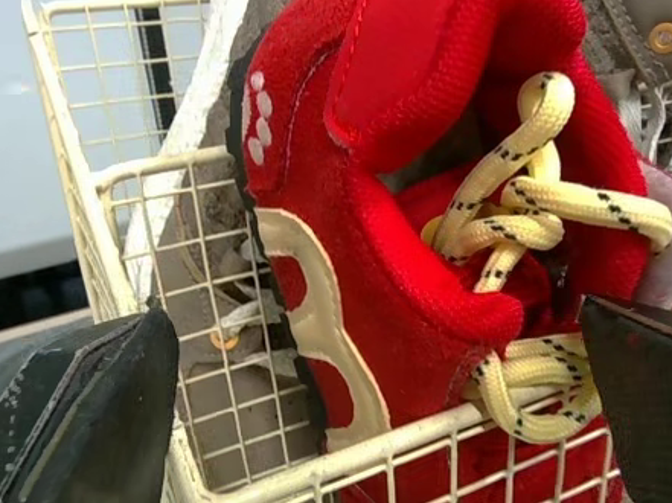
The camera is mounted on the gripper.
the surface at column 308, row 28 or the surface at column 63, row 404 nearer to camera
surface at column 63, row 404

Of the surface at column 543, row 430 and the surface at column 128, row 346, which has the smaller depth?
surface at column 128, row 346

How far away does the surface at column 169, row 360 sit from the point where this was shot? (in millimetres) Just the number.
94

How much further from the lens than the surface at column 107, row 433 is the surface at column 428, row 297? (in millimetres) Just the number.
32

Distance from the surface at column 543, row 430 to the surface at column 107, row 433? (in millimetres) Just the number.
79

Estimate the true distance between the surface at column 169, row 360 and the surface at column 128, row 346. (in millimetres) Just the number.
17

